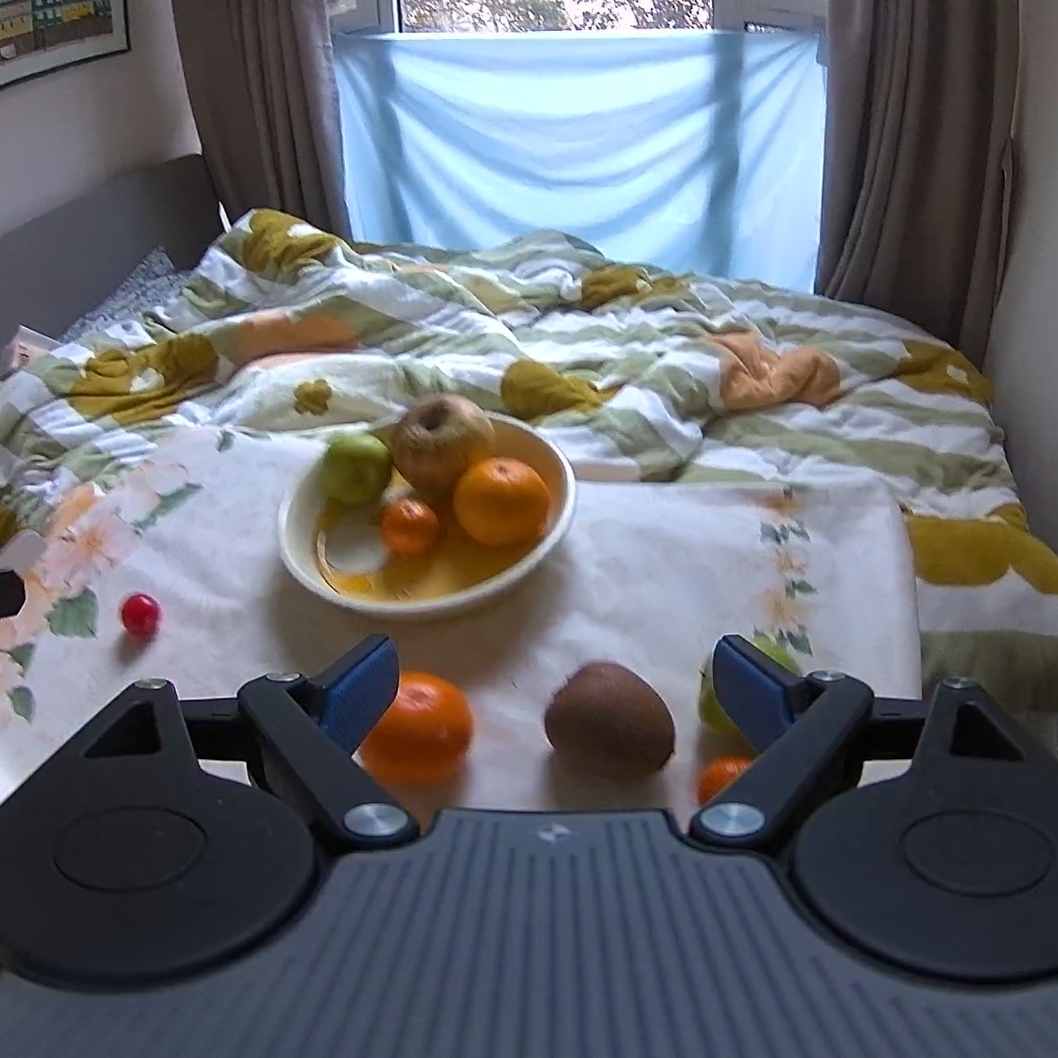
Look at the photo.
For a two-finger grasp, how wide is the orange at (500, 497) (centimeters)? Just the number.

5.9

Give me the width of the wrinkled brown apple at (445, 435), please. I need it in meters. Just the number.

0.067

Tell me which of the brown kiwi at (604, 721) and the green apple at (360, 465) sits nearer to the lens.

brown kiwi

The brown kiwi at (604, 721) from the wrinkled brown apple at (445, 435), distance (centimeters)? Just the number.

21.2

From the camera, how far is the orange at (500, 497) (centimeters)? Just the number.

36.0

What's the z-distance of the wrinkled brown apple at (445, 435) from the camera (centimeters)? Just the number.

38.7

